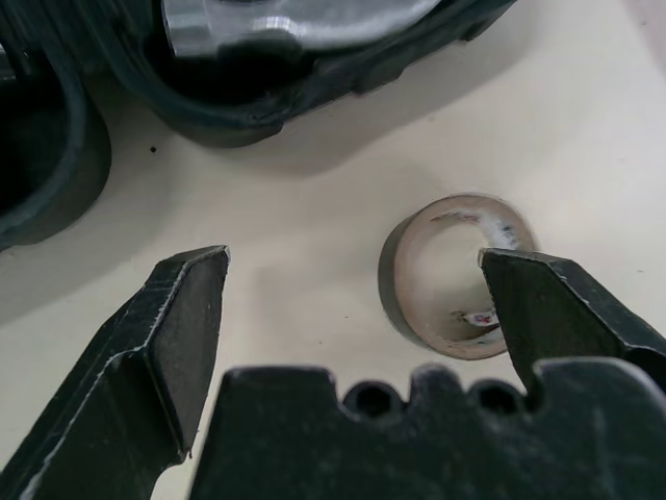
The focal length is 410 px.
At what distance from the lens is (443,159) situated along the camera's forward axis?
14.0 centimetres

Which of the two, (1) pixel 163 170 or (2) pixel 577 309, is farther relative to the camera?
(1) pixel 163 170

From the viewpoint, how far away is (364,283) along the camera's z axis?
0.131 m

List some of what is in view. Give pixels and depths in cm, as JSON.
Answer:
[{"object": "small dark grey tape roll", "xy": [458, 272], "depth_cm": 13.1}]

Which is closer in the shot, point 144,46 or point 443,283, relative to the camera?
point 144,46

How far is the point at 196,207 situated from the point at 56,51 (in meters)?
0.051

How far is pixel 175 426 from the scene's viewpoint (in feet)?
0.217

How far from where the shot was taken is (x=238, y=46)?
0.111 m

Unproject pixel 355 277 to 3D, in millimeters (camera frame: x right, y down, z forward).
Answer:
(9, 10, 131)

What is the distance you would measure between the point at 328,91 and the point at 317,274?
5.4cm

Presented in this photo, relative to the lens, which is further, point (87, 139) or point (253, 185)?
point (253, 185)

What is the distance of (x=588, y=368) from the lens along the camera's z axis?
0.053 m

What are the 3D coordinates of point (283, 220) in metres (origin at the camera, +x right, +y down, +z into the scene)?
(-0.014, -0.008, 0.130)

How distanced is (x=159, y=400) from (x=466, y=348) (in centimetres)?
8.9

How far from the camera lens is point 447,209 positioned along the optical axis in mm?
127

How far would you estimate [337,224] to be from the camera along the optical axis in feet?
0.435

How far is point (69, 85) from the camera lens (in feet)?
0.326

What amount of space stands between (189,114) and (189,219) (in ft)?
0.113
